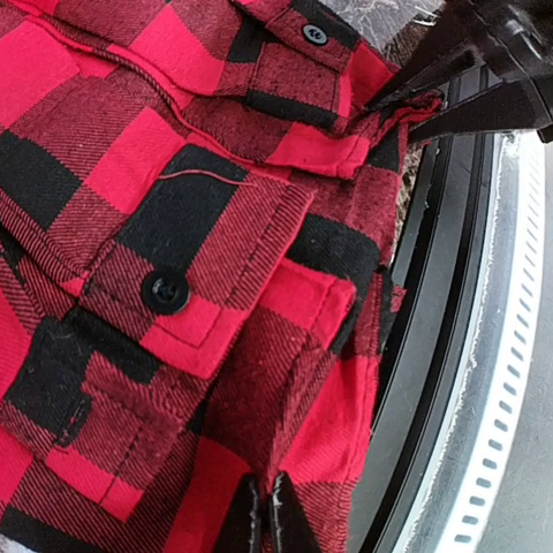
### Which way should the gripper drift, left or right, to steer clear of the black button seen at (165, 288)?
right

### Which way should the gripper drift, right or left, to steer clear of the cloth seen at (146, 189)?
right

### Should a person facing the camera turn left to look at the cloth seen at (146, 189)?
no

